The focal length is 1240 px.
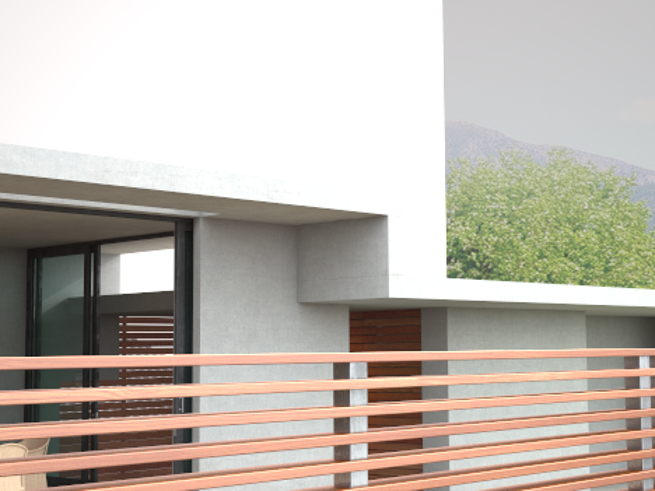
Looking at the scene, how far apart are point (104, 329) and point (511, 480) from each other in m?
6.35

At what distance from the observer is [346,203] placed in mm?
13327

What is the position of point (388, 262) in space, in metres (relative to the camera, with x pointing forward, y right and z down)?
(13.72, 0.68, 0.19)

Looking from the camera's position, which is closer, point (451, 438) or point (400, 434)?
point (400, 434)

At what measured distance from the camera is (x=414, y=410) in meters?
4.14

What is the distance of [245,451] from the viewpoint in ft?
11.9

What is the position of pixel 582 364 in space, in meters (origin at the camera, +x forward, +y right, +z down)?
(18.80, 3.93, 1.84)

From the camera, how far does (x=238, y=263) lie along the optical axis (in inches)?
559

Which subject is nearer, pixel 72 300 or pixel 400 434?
pixel 400 434

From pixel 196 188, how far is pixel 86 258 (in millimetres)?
5263

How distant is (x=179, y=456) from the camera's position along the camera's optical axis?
3.46 metres

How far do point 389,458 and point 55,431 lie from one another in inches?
48.8

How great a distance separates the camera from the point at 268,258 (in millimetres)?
14499

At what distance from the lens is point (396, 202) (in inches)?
547

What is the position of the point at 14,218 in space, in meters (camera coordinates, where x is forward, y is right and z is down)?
(14.01, -3.42, -0.29)

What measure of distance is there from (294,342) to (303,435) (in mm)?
10816

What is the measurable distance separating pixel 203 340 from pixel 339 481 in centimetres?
988

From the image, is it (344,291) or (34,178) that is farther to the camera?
(344,291)

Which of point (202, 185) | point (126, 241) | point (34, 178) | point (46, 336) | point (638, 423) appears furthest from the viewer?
point (46, 336)

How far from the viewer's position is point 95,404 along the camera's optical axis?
54.3ft

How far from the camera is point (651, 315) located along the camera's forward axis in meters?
22.0

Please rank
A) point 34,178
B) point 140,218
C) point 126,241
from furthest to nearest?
point 126,241 → point 140,218 → point 34,178

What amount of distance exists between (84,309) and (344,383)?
1323cm
